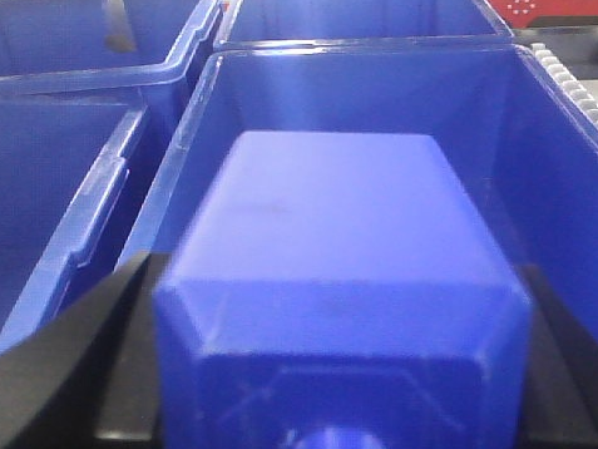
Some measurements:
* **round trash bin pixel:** Not visible.
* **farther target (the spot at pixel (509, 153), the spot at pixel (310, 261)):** The spot at pixel (509, 153).
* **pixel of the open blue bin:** (583, 183)
